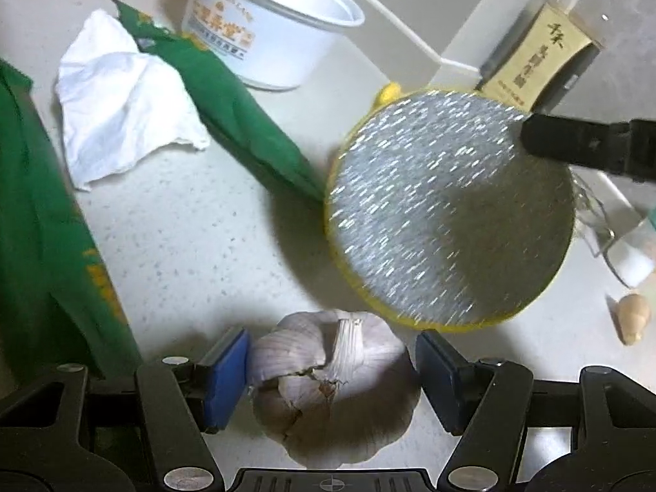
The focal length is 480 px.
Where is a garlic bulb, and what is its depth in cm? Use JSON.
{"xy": [333, 377], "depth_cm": 12.6}
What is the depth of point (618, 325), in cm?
41.4
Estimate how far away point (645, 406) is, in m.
0.072
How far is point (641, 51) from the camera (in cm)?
49.8
